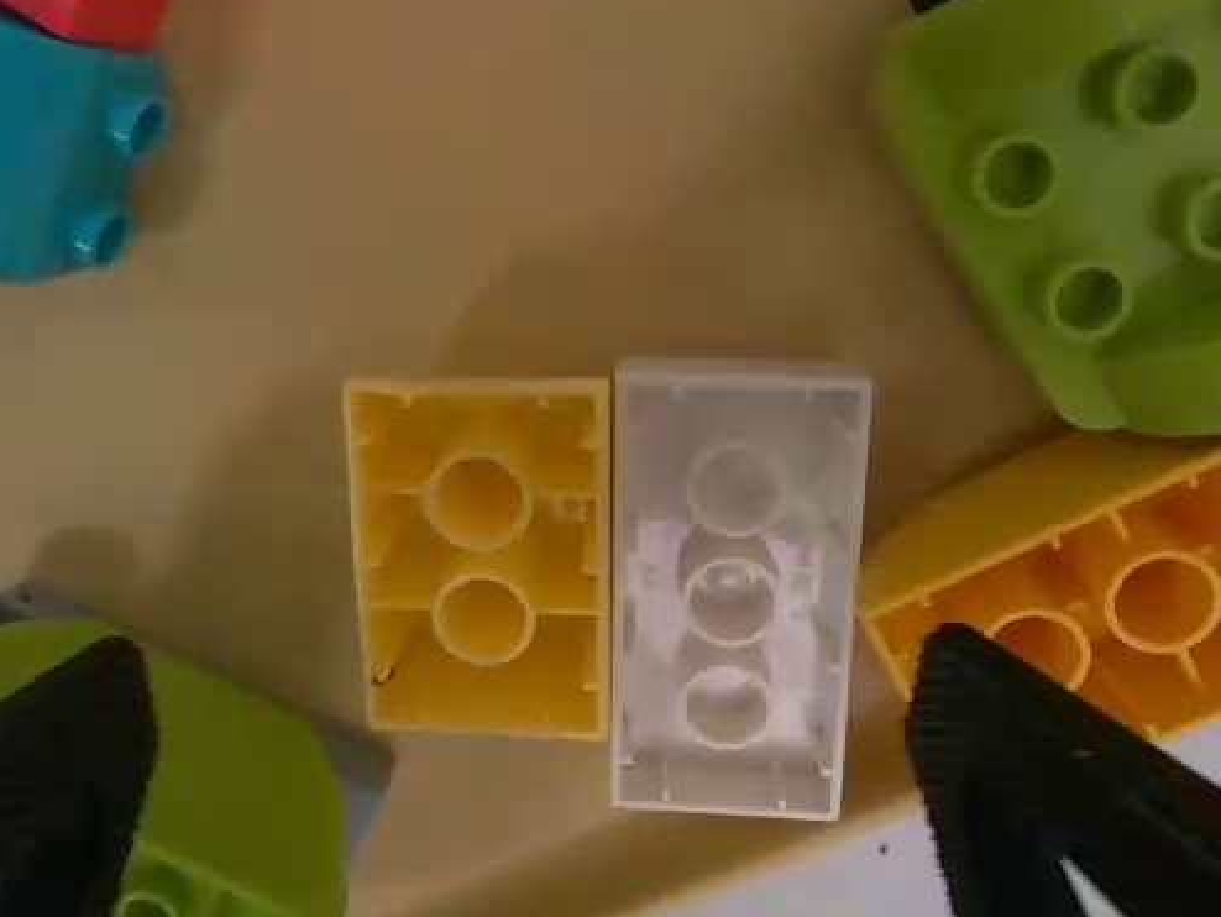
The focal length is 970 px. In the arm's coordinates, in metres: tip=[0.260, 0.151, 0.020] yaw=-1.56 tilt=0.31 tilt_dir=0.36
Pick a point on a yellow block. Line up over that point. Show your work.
Yellow block: at (414, 587)
Going straight down, the gripper lands at: (559, 561)
Gap right in the image ≈ -0.020 m
Gap up in the image ≈ -0.004 m
Image right, in the arm's axes = (cos(yaw), sin(yaw)) = (cos(-1.56), sin(-1.56)) = (0.011, -1.000)
Image up, in the arm's axes = (-sin(yaw), cos(yaw)) = (1.000, 0.011)
Move = gap right · image right + gap up · image up = -0.020 · (0.011, -1.000) + (-0.004) · (1.000, 0.011) = (-0.004, 0.020) m
New position = tip + move = (0.260, 0.151) + (-0.004, 0.020) = (0.256, 0.171) m
Length of the move = √((-0.004)² + 0.020²) = 0.02040 m
Lined up to begin with (within 0.02 m)? 0.02040 ≥ 0.02, so no
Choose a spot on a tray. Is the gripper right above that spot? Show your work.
Tray: at (559, 30)
Going straight down, the gripper lands at: (559, 561)
Gap right in the image ≈ -0.002 m
Gap up in the image ≈ 0.068 m
Image right, in the arm's axes = (cos(yaw), sin(yaw)) = (cos(-1.56), sin(-1.56)) = (0.011, -1.000)
Image up, in the arm's axes = (-sin(yaw), cos(yaw)) = (1.000, 0.011)
Move = gap right · image right + gap up · image up = -0.002 · (0.011, -1.000) + 0.068 · (1.000, 0.011) = (0.068, 0.003) m
New position = tip + move = (0.260, 0.151) + (0.068, 0.003) = (0.328, 0.154) m
Length of the move = √(0.068² + 0.003²) = 0.068 m
Lined up (within 0.02 m)? 0.068 ≥ 0.02, so no
